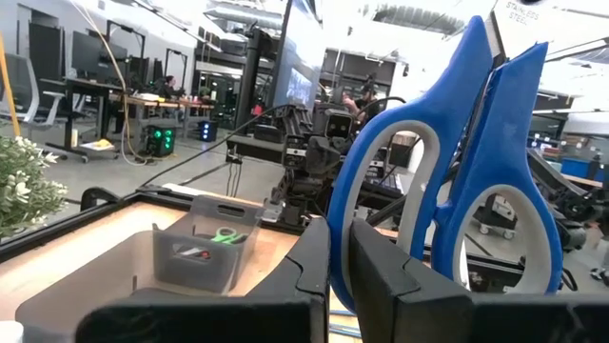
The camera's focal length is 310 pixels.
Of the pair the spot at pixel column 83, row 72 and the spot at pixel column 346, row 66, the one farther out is the spot at pixel column 346, row 66.
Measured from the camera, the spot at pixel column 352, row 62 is 5.16 m away.
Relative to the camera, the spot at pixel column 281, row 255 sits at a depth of 0.60 m.
